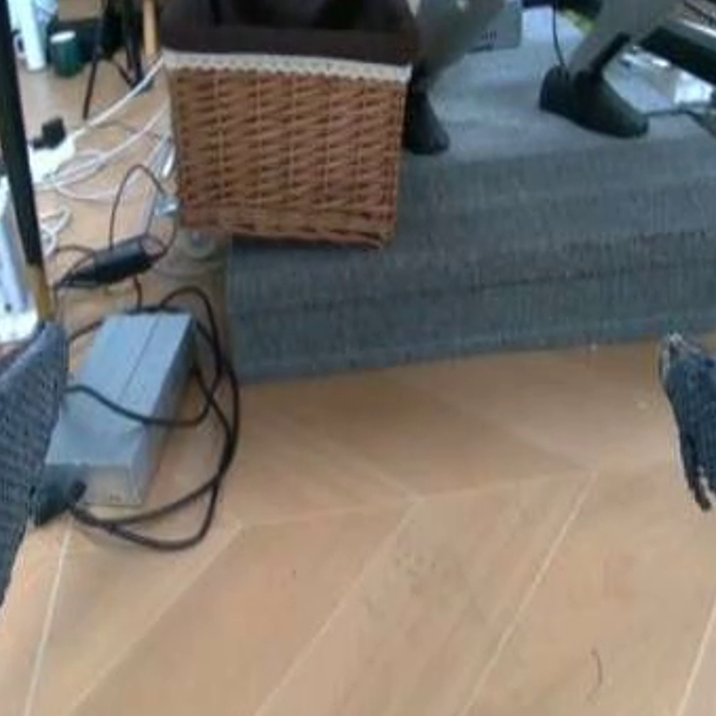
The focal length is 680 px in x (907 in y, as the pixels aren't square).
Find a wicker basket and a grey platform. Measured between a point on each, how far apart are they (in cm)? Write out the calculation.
Wicker basket: at (288, 138), depth: about 85.6 cm
Grey platform: at (552, 233), depth: about 90.0 cm
Gap in the image plane: about 36.0 cm
Depth gap = 90.0 - 85.6 = 4.4 cm
Total distance = sqrt(gap in the image plane^2 + depth gap^2) = sqrt(36.0^2 + 4.4^2) = 36.3 cm
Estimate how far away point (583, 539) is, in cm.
69.2
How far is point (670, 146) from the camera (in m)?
1.047
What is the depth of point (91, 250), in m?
1.247
